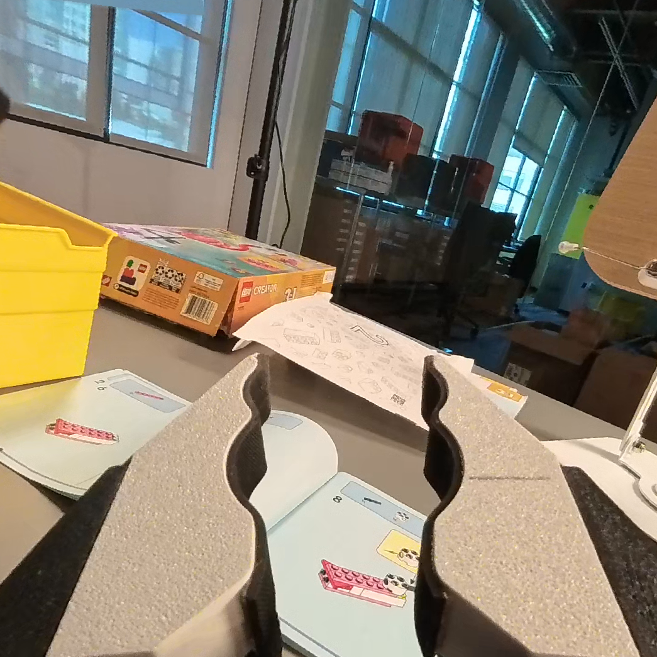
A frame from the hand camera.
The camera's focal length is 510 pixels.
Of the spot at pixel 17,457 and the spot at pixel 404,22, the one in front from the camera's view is the spot at pixel 17,457.
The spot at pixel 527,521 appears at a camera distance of 3.0in.
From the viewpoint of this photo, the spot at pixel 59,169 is 117.2in away.
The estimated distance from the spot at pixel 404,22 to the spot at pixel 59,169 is 128.8in.
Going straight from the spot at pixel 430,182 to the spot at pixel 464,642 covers 191.3in.
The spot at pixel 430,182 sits 183.8in from the camera.
